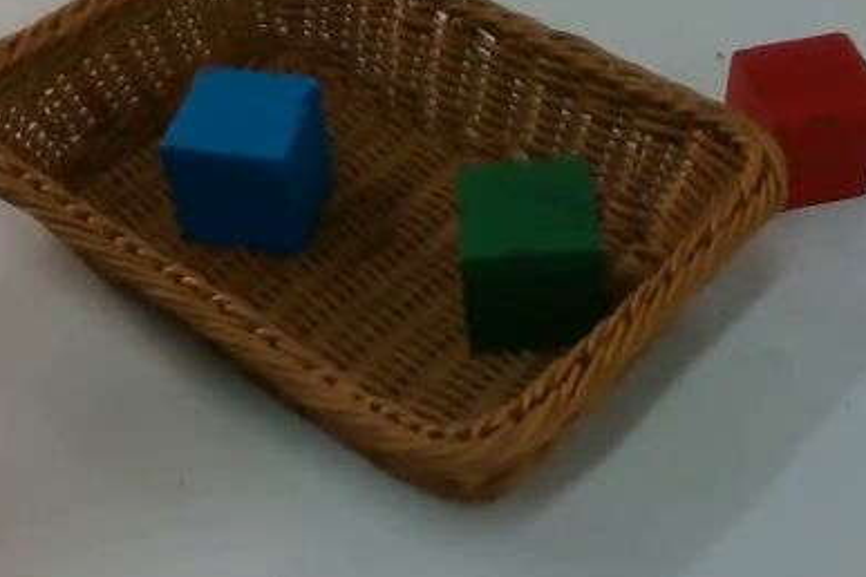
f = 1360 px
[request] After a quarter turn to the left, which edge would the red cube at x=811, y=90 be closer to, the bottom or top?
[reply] top
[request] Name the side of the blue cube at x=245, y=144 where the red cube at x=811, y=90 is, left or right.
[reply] right
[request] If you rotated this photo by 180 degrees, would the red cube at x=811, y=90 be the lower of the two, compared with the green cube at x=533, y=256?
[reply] yes
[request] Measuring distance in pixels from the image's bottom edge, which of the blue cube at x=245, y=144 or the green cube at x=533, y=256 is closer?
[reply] the green cube
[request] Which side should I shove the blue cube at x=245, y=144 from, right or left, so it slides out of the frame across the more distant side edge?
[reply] left
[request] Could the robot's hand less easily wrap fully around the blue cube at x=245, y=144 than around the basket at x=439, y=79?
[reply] no
